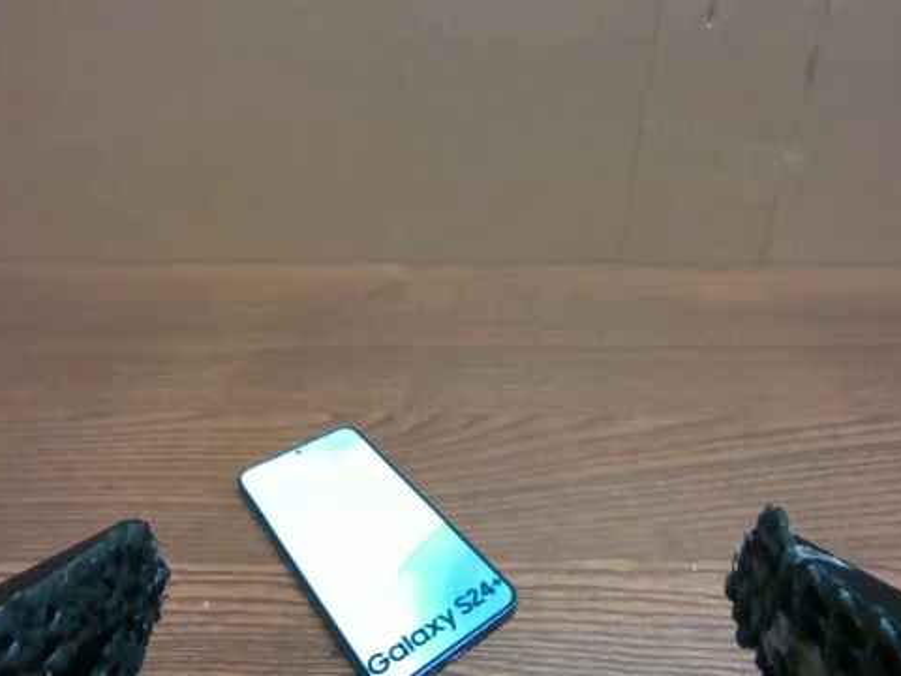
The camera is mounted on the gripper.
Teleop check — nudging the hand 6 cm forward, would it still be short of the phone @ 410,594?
Yes.
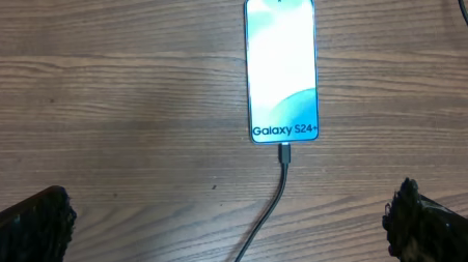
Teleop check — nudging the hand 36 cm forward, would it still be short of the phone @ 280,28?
No.
